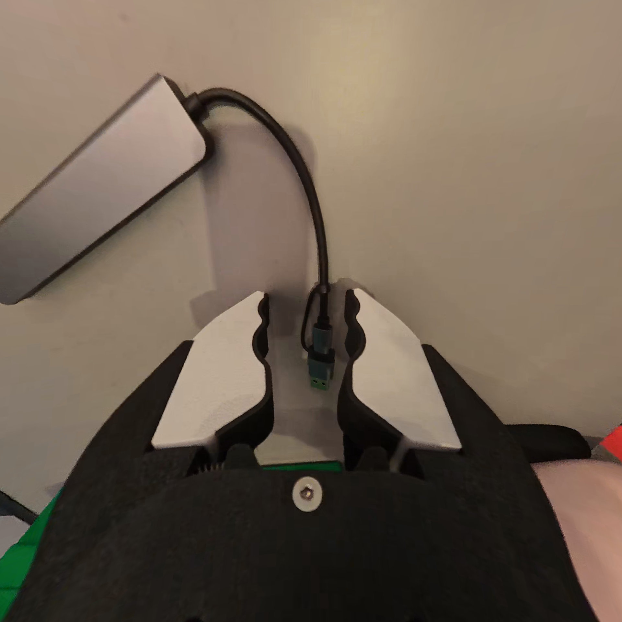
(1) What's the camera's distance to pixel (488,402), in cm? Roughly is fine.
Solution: 20 centimeters
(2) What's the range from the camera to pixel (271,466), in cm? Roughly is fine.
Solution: 25 centimeters
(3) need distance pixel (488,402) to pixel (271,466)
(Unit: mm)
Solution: 196 millimeters
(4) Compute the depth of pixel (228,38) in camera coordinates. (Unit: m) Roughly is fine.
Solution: 0.09 meters
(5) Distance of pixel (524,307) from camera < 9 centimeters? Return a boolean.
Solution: false
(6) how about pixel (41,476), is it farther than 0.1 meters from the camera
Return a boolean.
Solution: true
